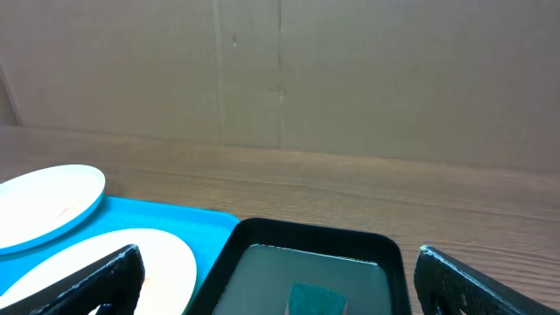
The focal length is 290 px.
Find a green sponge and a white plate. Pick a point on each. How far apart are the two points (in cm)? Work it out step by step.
Green sponge: at (313, 300), depth ~ 26.0 cm
White plate: at (51, 197), depth ~ 45.2 cm
Gap across the image ~ 40.3 cm
Depth gap = 45.2 - 26.0 = 19.2 cm
Straight-line distance = sqrt(gap across the image**2 + depth gap**2) = sqrt(40.3**2 + 19.2**2) = 44.6 cm
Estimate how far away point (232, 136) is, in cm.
68.0
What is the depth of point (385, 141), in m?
0.592
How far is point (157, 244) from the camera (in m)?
0.347
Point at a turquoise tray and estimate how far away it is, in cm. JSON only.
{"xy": [203, 227], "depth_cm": 40.2}
